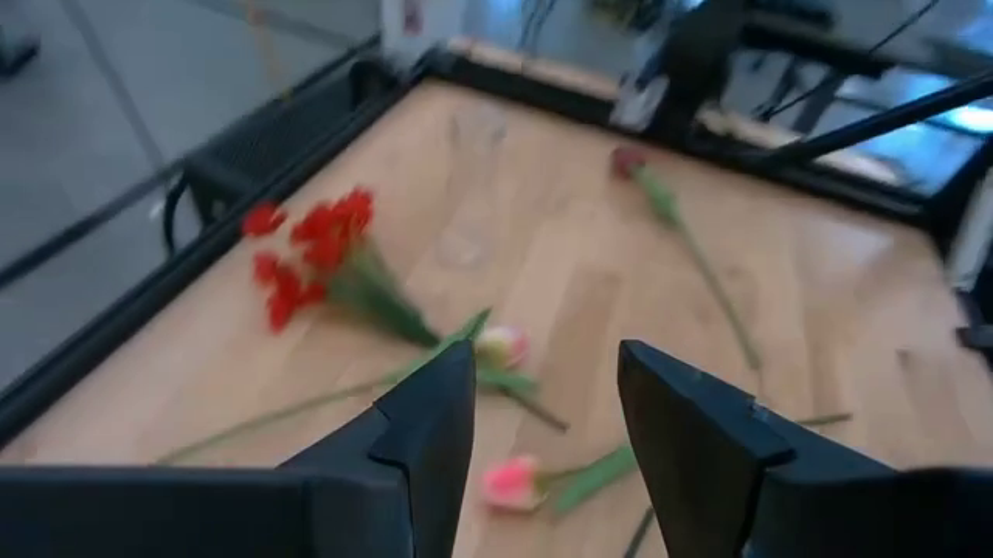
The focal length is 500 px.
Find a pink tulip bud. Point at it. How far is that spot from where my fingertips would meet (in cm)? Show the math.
Where the fingertips would meet: at (547, 371), depth ≈ 11.0 cm
Pink tulip bud: at (512, 490), depth ≈ 32.0 cm
Forward = object depth - fingertip depth = 32.0 - 11.0 = 21.0 cm
Right of the fingertips ≈ -0.2 cm
Down from the fingertips ≈ 11.3 cm
Straight-line distance = √(forward² + right² + down²) = √(21.0² + (-0.2)² + 11.3²) = 23.8 cm
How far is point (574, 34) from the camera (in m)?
3.061
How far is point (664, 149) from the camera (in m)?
0.708
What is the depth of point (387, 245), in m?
0.496
